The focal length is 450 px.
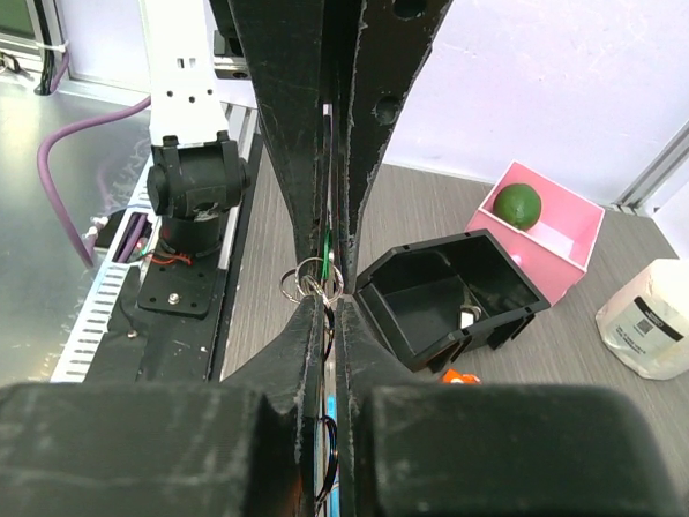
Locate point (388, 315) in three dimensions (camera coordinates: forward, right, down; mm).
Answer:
(466, 45, 59)

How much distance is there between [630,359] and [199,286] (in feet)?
1.687

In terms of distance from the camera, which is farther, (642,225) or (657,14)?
(642,225)

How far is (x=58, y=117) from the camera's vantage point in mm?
602

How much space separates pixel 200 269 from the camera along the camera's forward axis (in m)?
0.487

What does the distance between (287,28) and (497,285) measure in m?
0.479

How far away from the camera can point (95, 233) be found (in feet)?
1.586

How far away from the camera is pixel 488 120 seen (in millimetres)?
748

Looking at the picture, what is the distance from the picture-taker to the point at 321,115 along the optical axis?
0.134 meters

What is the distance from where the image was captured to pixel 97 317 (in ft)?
1.405

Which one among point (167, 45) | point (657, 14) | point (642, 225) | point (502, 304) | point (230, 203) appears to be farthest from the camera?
point (642, 225)

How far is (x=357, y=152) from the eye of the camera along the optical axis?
0.461ft

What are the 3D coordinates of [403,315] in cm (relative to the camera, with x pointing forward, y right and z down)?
(52.4, 6.8, 6.6)

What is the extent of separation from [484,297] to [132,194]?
17.66 inches

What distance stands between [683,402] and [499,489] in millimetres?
667

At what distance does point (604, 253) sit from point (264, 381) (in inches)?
29.75

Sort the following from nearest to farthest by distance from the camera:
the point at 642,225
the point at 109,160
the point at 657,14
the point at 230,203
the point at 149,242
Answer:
the point at 230,203 → the point at 149,242 → the point at 109,160 → the point at 657,14 → the point at 642,225

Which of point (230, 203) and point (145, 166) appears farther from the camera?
point (145, 166)

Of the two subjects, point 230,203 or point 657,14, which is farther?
point 657,14

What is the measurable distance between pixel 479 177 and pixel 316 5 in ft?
2.561

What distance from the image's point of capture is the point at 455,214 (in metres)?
0.680

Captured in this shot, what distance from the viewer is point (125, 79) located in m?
0.678

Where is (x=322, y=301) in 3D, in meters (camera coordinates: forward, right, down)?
(0.140, -0.007, 0.013)
